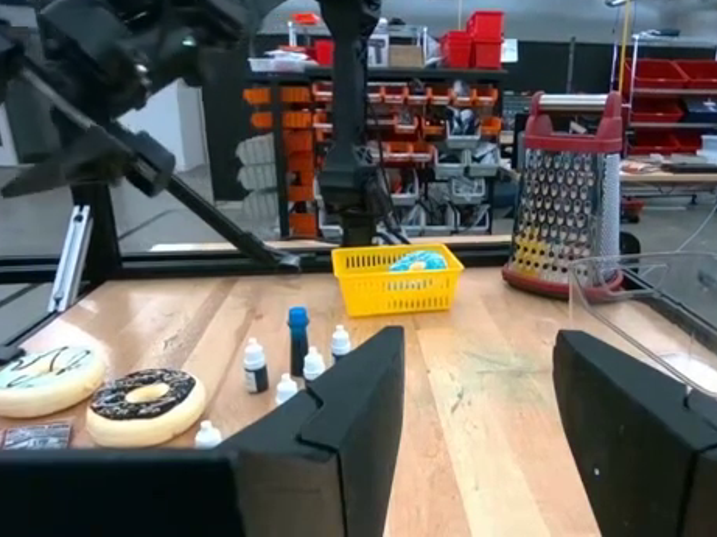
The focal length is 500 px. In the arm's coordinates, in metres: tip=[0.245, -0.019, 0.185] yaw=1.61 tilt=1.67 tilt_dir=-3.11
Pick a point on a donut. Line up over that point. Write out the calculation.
Donut: at (148, 405)
Where the gripper would land: below the picture
Gap right in the picture ~ -0.217 m
Gap up in the picture ~ 0.232 m
Picture right, in the arm's axes = (cos(yaw), sin(yaw)) = (cos(1.61), sin(1.61)) = (-0.039, 0.999)
Picture up, in the arm's axes = (-sin(yaw), cos(yaw)) = (-0.999, -0.039)
Move = gap right * picture right + gap up * picture up = -0.217 * (-0.039, 0.999) + 0.232 * (-0.999, -0.039) = (-0.223, -0.226) m
Goal = tip + move = (0.245, -0.019) + (-0.223, -0.226) = (0.022, -0.245) m
Distance to move = sqrt((-0.223)**2 + (-0.226)**2) = 0.317 m
Lined up before the move (within 0.02 m)? 0.317 >= 0.02, so no
